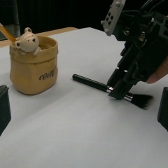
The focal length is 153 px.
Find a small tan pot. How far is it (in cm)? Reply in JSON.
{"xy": [33, 66], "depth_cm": 23.0}
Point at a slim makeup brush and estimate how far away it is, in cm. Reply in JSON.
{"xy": [110, 87], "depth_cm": 27.7}
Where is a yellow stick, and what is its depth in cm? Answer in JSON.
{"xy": [4, 31], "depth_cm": 18.6}
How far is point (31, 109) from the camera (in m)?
0.233
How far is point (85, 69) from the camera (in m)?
0.348
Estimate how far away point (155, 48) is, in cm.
19.6
